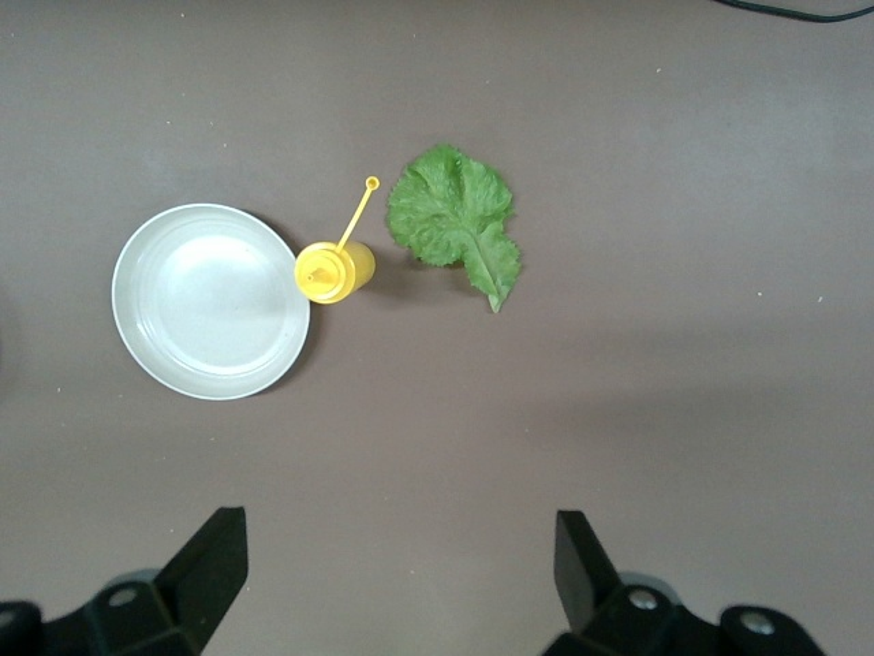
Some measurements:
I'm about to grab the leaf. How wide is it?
Roughly 5.6 in
